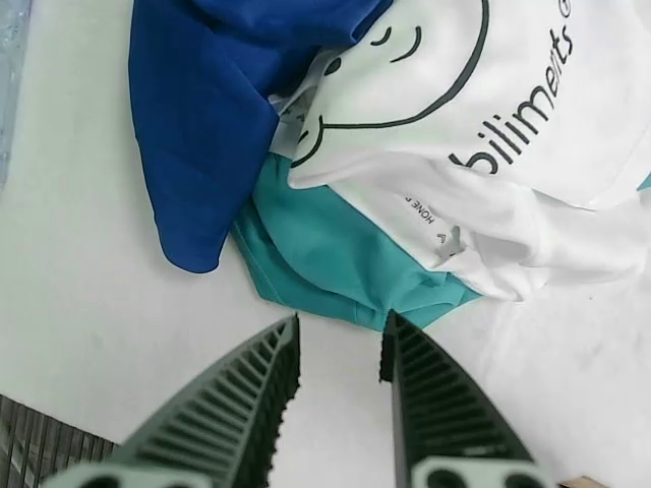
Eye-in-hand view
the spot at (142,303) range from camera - 12.4 inches
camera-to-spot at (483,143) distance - 6.9 inches
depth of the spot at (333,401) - 11.3 inches
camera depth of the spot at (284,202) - 9.9 inches
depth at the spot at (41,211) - 13.0 inches
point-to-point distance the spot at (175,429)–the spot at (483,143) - 5.7 inches
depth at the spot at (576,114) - 7.8 inches
